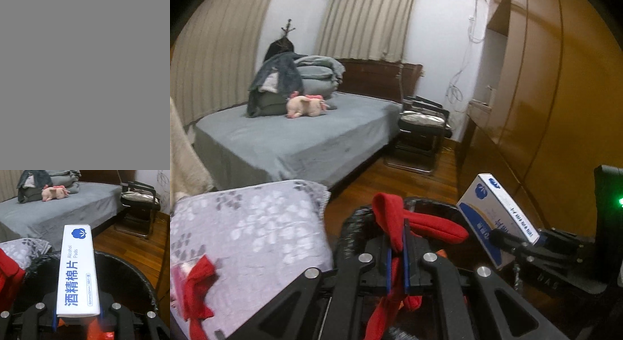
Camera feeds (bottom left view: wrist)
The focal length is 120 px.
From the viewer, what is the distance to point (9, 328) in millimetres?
51

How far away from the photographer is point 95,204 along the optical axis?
1.137m

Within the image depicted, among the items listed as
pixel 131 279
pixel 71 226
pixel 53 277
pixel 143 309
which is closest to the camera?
pixel 71 226

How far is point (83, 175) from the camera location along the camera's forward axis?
2199 mm

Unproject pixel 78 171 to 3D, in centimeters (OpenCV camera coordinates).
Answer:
(-7.1, -118.7, 135.8)

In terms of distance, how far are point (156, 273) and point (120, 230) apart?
755mm

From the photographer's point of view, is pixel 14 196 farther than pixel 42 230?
Yes

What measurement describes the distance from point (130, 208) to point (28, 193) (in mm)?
1605

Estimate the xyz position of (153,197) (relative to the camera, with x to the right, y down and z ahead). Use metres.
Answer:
(0.745, -0.604, 0.988)

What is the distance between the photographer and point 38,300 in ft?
0.948

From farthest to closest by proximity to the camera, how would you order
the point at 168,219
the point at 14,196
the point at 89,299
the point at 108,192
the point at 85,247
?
the point at 14,196, the point at 168,219, the point at 108,192, the point at 85,247, the point at 89,299

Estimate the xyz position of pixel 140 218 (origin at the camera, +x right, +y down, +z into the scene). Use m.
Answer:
(0.913, -0.592, 1.720)

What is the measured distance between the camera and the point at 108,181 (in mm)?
1966

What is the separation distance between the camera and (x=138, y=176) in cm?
163.3

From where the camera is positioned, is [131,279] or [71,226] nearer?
[71,226]

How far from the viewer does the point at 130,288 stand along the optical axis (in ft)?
0.959

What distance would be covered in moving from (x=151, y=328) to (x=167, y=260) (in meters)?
0.970

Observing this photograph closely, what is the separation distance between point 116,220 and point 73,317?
1.761 metres

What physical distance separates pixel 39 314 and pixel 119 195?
174.1cm

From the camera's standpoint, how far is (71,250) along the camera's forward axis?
0.110 meters

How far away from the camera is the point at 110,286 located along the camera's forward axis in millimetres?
343

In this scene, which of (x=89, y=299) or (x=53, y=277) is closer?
(x=89, y=299)

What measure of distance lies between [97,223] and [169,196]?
1510 millimetres
